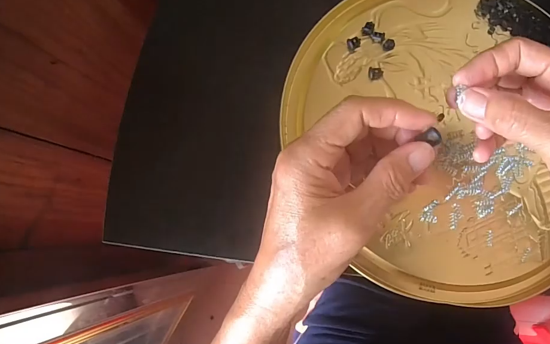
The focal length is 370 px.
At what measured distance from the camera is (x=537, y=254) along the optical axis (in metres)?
0.24

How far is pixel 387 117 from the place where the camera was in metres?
0.19

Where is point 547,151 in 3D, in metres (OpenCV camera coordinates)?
(0.134, -0.018, 0.149)

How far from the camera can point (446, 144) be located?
0.879 ft

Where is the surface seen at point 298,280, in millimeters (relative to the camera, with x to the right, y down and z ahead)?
(12, 58, 192)

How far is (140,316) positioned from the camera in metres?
0.66

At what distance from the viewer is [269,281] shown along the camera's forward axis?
0.20 metres

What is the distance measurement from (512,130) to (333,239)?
0.356 ft

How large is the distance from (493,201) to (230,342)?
0.740ft

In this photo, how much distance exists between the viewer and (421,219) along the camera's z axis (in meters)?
0.26

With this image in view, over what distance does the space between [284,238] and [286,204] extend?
0.02 meters

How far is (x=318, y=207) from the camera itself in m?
0.19

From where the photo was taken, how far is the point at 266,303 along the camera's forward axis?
206 millimetres

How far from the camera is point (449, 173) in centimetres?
26.4

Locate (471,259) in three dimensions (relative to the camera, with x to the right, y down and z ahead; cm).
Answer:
(15.1, 6.5, 24.9)
